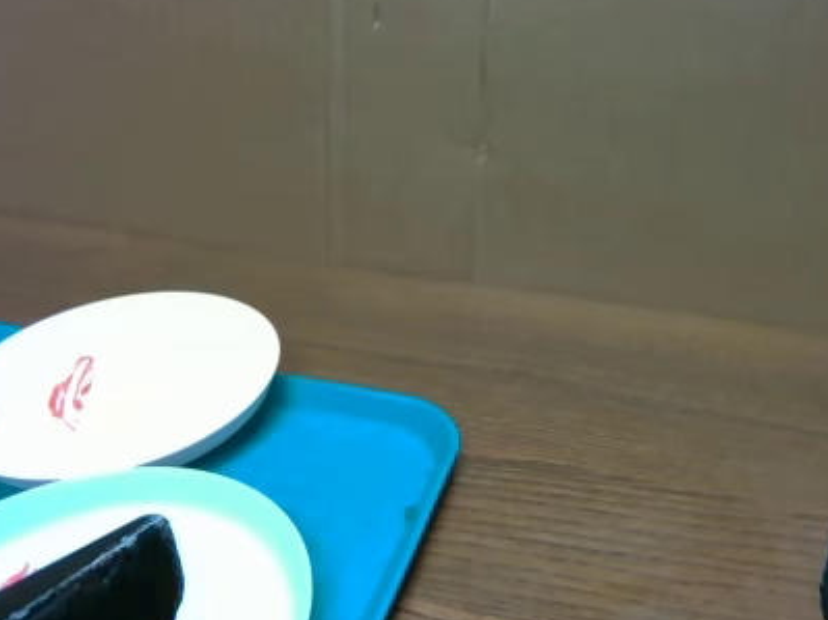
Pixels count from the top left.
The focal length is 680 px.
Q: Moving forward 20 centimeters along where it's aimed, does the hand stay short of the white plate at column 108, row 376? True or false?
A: true
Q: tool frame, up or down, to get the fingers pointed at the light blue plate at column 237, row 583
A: down
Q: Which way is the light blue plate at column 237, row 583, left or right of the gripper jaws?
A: left
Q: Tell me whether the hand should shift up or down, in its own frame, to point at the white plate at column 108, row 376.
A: down
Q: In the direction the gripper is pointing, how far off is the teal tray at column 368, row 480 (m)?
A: 0.231 meters
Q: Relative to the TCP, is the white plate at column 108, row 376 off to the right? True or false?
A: false
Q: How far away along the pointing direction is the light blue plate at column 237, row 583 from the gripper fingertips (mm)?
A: 152 millimeters
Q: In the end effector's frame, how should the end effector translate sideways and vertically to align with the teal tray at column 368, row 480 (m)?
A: 0.075 meters left, 0.175 meters down
